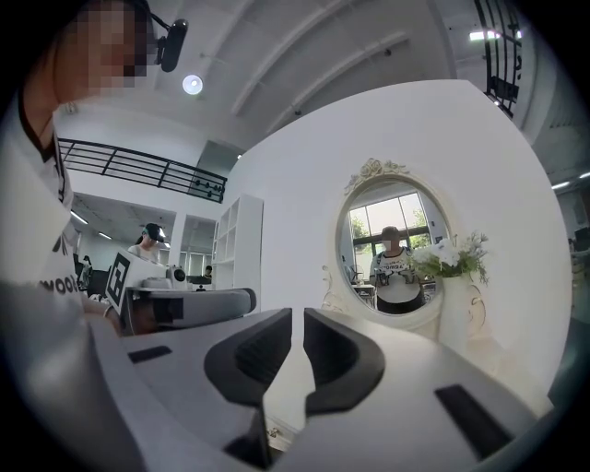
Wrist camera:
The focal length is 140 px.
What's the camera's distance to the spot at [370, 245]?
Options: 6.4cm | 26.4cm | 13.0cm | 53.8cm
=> 53.8cm
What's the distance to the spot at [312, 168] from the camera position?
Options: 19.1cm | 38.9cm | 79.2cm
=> 79.2cm
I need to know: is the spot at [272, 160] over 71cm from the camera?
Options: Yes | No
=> Yes
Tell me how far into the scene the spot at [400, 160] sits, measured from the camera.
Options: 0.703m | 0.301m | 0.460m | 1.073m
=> 0.460m
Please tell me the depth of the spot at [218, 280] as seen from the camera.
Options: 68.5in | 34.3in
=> 34.3in
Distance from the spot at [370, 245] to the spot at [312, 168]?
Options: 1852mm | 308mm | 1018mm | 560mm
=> 560mm
